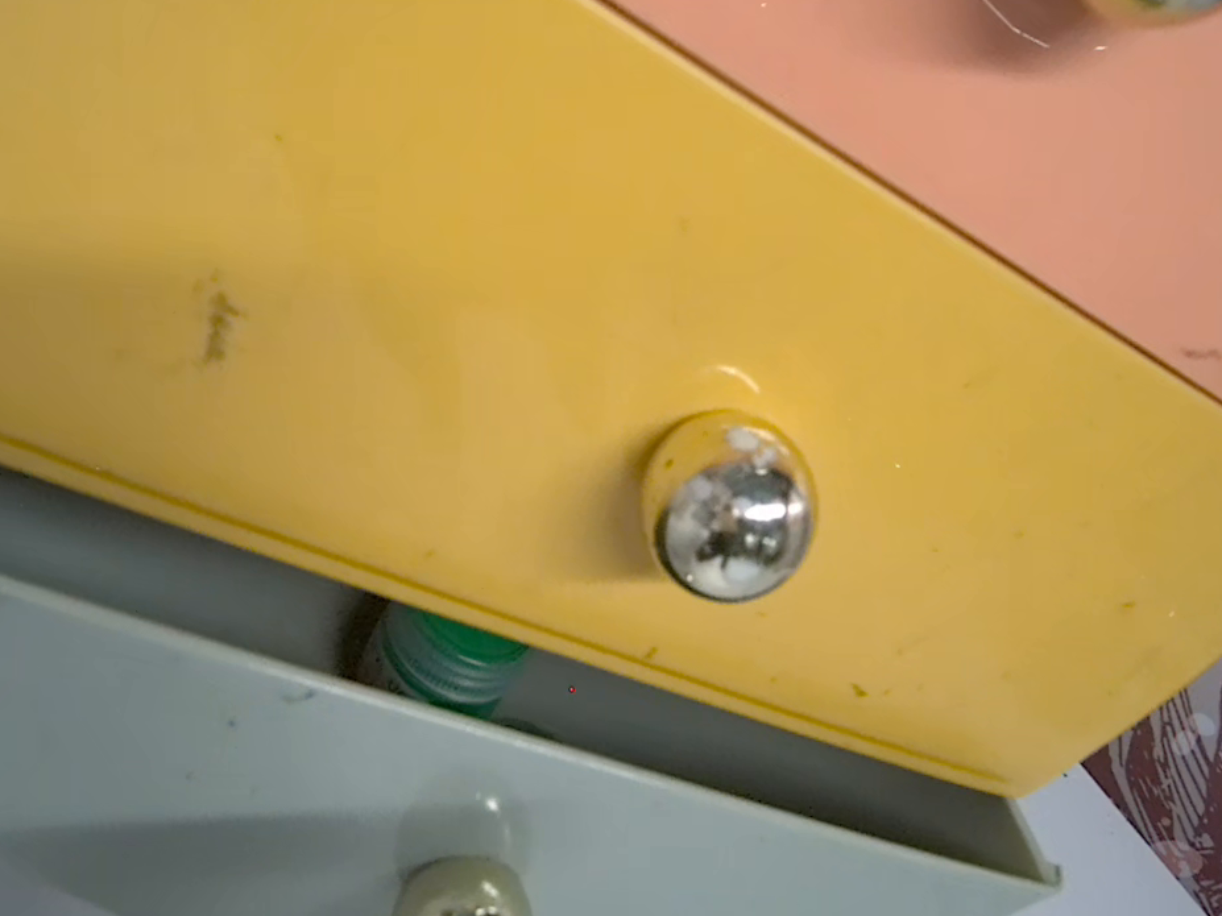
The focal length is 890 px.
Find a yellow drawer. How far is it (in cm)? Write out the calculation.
Location: (239, 206)
Edge pixels: (286, 558), (631, 27)
Apparent span = sqrt((631 - 286)**2 + (558 - 27)**2) = 633 px
Physical span ~ 5.3 cm
Distance = focal length * physical span / apparent span = 890 * 5.3 / 633 = 7.5 cm
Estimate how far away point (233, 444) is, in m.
0.080
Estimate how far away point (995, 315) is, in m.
0.085
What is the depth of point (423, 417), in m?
0.081
